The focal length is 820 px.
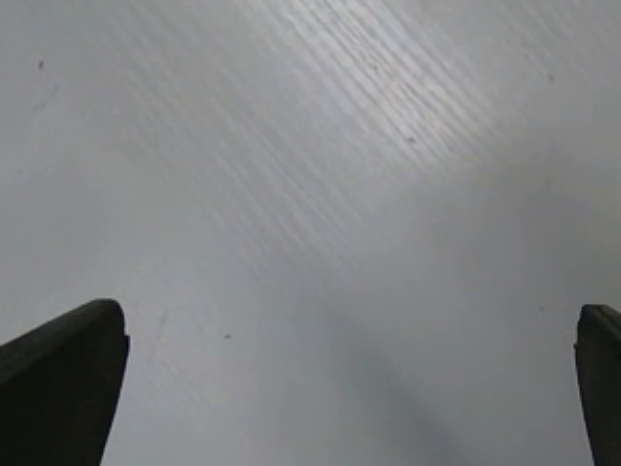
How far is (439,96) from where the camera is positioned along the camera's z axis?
0.974ft

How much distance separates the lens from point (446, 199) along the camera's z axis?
29.9 cm

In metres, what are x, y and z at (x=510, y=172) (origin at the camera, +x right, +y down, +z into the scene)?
(0.074, -0.022, 0.294)

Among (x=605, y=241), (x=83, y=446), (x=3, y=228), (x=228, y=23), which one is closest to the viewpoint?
(x=83, y=446)

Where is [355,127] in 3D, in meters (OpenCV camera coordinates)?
(0.017, -0.040, 0.304)

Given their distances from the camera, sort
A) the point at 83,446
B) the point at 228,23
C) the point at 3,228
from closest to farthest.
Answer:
1. the point at 83,446
2. the point at 228,23
3. the point at 3,228

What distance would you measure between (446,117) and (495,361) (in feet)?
0.304

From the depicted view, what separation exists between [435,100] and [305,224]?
68 mm

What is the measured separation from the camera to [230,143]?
31.4 cm

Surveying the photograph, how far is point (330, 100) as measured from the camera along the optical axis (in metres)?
0.305

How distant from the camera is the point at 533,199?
0.293 meters

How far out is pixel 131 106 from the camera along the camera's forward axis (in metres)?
0.320

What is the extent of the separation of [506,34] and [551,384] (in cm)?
13.0

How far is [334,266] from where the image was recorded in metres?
0.309

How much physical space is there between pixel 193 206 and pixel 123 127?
0.041 m

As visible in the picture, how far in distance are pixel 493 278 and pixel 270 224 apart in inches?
3.42

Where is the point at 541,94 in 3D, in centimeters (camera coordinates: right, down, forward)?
(8.4, -5.1, 28.9)

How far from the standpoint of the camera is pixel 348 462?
31.4 cm

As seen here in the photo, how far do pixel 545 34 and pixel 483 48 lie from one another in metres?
0.023

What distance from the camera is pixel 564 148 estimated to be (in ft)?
0.949

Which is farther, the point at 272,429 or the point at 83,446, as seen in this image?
the point at 272,429

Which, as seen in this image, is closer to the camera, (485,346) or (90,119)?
(485,346)
